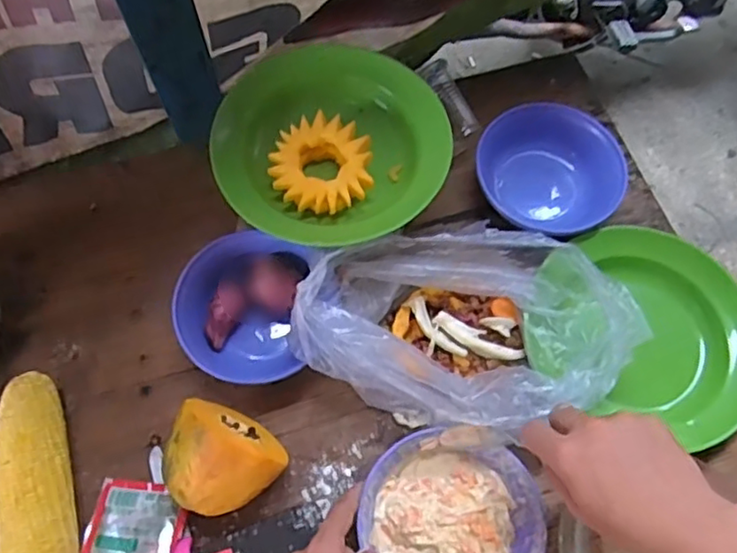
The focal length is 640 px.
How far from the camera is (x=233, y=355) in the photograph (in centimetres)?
60.8

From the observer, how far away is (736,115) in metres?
2.23

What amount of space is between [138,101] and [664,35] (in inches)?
61.06

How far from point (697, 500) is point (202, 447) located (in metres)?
0.34

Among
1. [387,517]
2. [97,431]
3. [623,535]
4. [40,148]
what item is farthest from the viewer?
[40,148]

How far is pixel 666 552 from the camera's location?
38.1 cm

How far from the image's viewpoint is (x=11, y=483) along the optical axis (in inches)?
20.23

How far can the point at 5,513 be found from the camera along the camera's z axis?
506 millimetres

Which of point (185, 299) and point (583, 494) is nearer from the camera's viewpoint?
point (583, 494)

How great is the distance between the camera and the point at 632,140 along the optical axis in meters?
2.08

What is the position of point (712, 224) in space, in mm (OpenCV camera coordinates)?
(982, -148, 1872)

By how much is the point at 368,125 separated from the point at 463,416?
302mm

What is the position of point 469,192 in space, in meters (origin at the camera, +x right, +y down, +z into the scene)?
(0.109, -0.091, 0.702)

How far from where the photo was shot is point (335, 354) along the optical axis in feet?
1.79

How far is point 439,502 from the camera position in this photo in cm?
55.0

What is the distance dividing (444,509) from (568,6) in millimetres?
1539

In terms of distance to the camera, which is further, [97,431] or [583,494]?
[97,431]

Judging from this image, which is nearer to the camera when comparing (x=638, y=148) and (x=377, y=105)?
(x=377, y=105)

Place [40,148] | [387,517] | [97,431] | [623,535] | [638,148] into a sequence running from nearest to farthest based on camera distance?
[623,535] → [387,517] → [97,431] → [40,148] → [638,148]

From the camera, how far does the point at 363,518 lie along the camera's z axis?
0.52 m

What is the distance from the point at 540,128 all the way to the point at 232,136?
1.140 feet

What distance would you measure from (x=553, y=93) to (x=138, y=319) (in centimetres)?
56.4

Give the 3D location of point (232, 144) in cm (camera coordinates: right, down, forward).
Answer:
(-12.7, -12.2, 59.4)
